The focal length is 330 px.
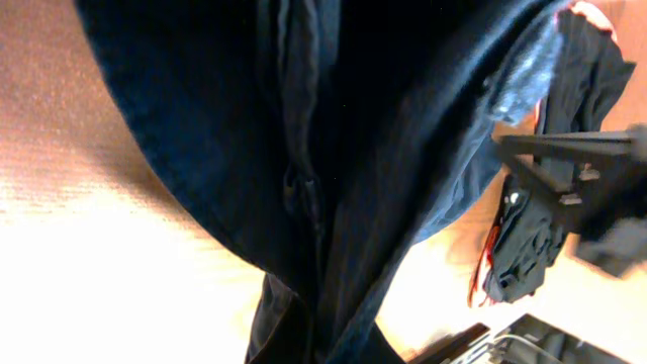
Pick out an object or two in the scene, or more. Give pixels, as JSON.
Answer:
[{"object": "fabric", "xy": [334, 152]}]

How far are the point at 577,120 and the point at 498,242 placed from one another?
0.34 meters

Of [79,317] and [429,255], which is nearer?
[79,317]

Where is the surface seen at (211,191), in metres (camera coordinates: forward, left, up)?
(0.198, 0.069, -0.005)

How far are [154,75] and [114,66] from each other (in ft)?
0.06

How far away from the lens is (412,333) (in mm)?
472

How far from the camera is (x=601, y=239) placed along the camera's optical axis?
7.82 inches

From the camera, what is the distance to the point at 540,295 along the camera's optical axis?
2.692ft

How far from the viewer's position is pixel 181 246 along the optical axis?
0.22 metres

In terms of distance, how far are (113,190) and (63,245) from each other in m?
0.04

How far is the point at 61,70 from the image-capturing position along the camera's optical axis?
0.530 ft

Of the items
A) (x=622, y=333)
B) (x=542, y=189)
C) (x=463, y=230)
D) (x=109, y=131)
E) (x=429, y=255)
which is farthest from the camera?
(x=622, y=333)

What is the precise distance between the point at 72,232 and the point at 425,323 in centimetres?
45.9

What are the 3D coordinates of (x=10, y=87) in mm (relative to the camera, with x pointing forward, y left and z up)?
(152, 147, 44)

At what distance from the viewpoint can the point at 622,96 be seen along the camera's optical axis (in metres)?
0.75

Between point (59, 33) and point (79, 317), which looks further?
point (79, 317)

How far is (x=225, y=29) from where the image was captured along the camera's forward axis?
0.19 metres

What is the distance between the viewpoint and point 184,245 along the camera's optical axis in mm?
224
